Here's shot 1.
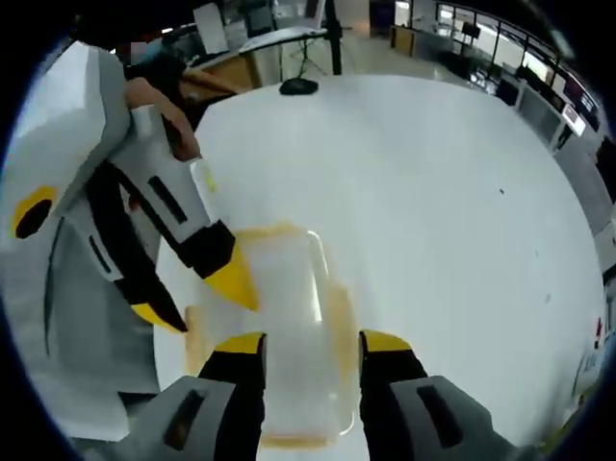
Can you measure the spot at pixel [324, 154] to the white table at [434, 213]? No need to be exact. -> Best guess: 185 mm.
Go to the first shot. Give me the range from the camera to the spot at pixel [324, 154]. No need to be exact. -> The spot at pixel [324, 154] sits about 300 mm away.
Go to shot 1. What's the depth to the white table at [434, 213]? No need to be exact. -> Estimated at 235 mm.
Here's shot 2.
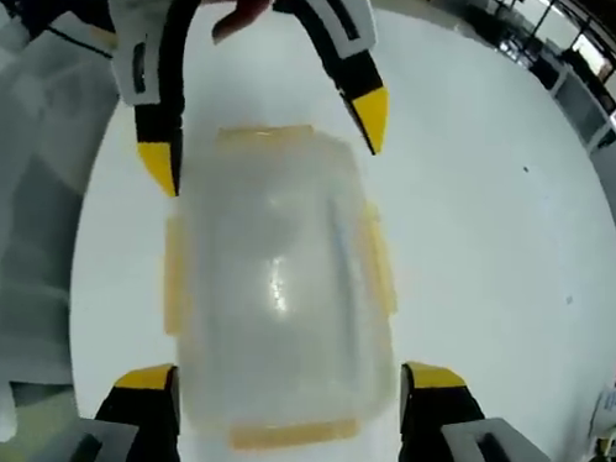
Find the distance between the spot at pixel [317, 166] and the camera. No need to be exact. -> Somewhere near 241 mm.
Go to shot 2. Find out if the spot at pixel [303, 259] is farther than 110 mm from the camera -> yes
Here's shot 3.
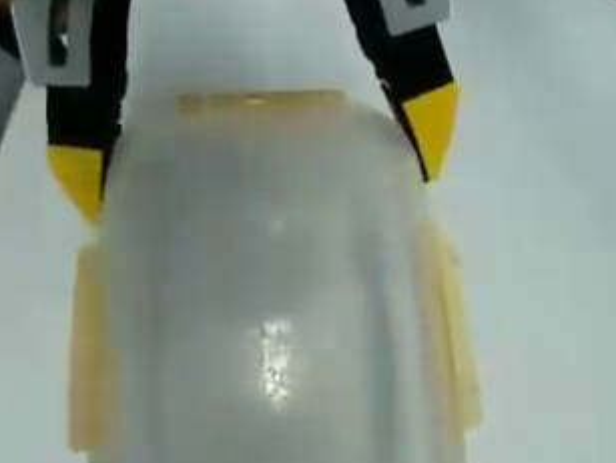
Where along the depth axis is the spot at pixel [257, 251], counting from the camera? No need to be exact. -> Estimated at 131 mm.
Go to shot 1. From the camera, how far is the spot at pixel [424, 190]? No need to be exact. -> The depth is 252 mm.
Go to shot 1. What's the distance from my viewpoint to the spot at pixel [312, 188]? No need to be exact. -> Maybe 270 mm.
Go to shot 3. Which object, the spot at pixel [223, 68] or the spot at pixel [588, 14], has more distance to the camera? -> That's the spot at pixel [588, 14].
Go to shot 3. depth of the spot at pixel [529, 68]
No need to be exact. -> Roughly 303 mm from the viewpoint.
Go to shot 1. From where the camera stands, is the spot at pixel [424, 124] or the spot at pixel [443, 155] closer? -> The nearer one is the spot at pixel [443, 155].
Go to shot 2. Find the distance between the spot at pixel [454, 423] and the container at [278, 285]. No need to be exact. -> It's about 160 mm.
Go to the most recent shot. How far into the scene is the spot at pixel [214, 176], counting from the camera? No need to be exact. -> Roughly 141 mm.
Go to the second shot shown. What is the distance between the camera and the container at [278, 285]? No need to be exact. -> The depth is 197 mm.
